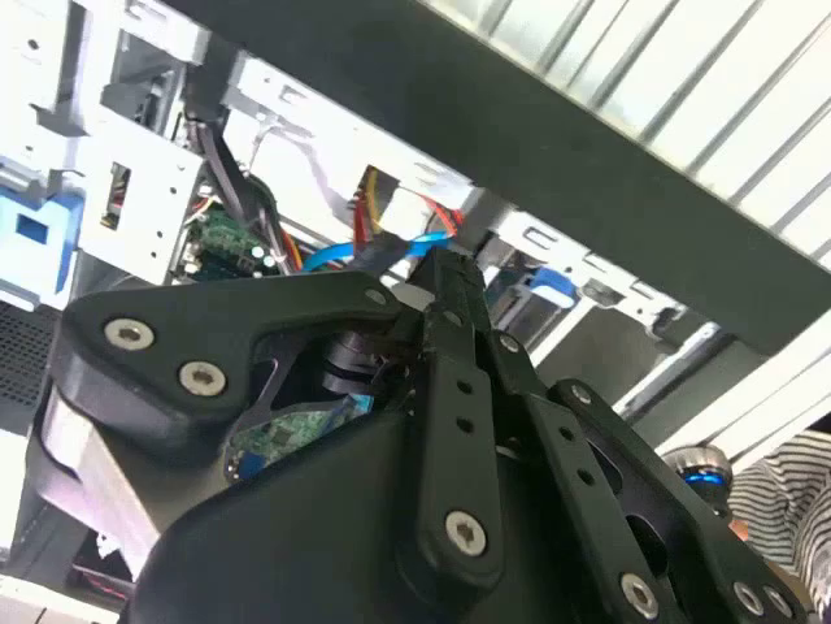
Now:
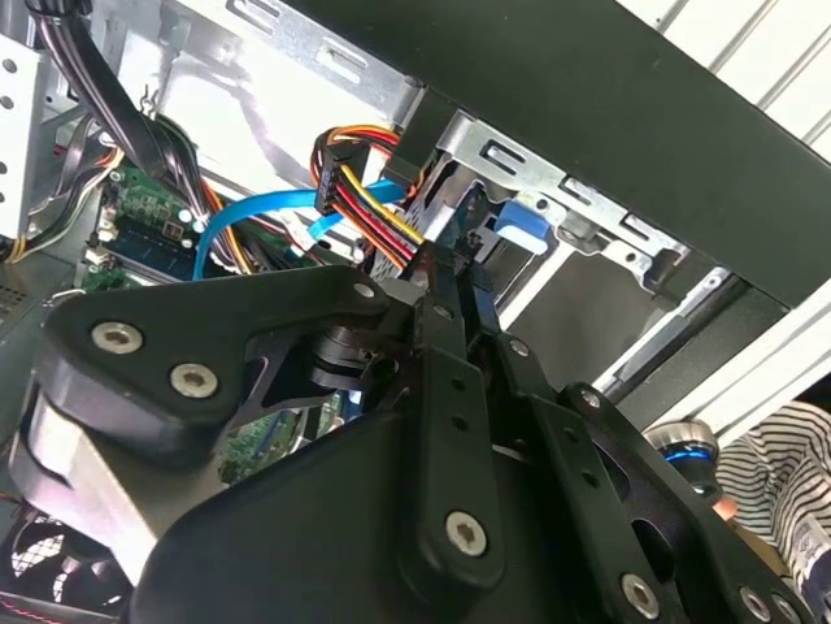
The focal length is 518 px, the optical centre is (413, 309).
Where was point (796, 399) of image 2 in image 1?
[811, 429]
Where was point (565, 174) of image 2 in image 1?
[587, 252]
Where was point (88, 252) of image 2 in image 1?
[174, 281]
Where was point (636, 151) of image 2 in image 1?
[642, 237]
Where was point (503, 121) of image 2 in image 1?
[541, 215]
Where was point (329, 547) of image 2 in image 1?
on the gripper
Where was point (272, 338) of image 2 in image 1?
on the gripper
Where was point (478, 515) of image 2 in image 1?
on the gripper
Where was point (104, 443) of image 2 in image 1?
on the gripper
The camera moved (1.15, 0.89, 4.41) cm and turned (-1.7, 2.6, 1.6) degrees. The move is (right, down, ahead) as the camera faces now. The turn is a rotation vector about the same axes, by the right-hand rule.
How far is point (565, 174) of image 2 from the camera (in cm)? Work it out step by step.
Same point in image 1: (587, 252)
Lens distortion: small
With the camera's turn undone = (587, 252) rotated by (1.7, -2.6, -1.6) degrees = (560, 233)
Shift in y = 233 - 174 = 59 px
Pixels from centre = 233 - 309 = -76 px
Depth = (focal length * move down - pixels from centre * move ahead) / shift = (518 * 0.89 - (-76) * 4.41) / 59 = (461.02 - (-335.16)) / 59 = 796.18 / 59 = 13.5 cm
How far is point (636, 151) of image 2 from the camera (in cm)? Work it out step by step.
Same point in image 1: (642, 237)
Lens distortion: small
With the camera's turn undone = (642, 237) rotated by (1.7, -2.6, -1.6) degrees = (613, 217)
Shift in y = 217 - 151 = 66 px
Pixels from centre = 217 - 309 = -92 px
Depth = (focal length * move down - pixels from centre * move ahead) / shift = (518 * 0.89 - (-92) * 4.41) / 66 = (461.02 - (-405.72)) / 66 = 866.74 / 66 = 13.1 cm
